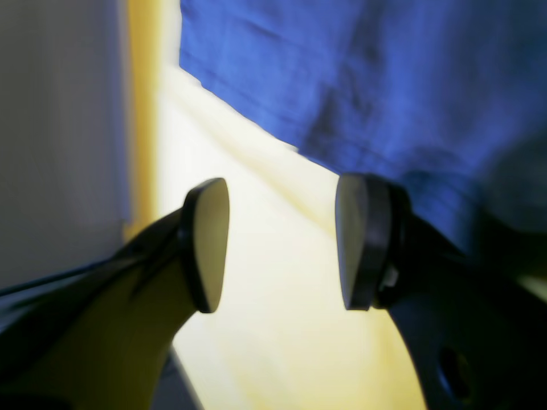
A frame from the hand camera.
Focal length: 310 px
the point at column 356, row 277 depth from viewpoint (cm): 7.9
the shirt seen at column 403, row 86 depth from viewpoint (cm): 12.5
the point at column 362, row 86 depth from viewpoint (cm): 14.2
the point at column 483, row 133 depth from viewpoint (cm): 10.5
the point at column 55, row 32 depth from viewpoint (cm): 44.8
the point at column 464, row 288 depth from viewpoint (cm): 6.0
